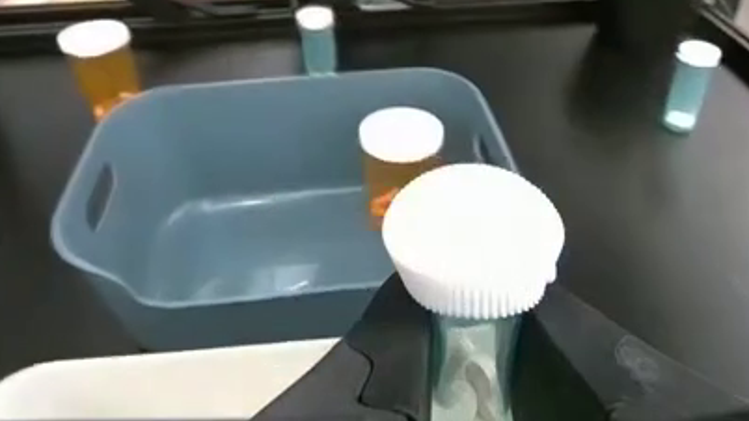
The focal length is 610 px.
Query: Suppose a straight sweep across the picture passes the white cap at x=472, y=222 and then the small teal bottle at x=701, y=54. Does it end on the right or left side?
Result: Right.
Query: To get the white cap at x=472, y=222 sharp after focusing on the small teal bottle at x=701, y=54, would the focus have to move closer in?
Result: Yes.
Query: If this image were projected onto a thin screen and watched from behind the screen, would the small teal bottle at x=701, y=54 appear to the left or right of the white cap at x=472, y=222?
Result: Left.
